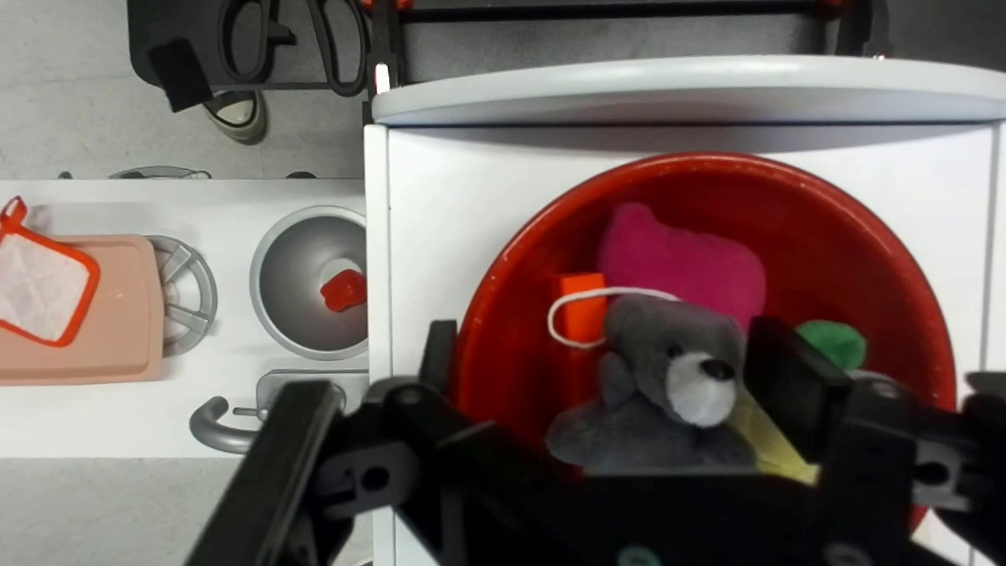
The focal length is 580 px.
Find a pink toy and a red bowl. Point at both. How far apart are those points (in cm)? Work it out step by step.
Pink toy: pixel (684, 259), depth ≈ 19.5 cm
Red bowl: pixel (904, 268), depth ≈ 18.0 cm
Offset across the image ≈ 6.4 cm
Depth offset = 19.5 - 18.0 = 1.5 cm
Total distance = √(offset across the image² + depth offset²) = √(6.4² + 1.5²) = 6.6 cm
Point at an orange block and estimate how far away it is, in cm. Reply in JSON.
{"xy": [584, 306], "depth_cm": 19.0}
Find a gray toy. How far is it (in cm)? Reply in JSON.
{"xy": [668, 377], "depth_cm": 15.6}
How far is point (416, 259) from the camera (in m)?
0.231
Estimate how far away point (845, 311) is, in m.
0.207
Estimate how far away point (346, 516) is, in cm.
11.5
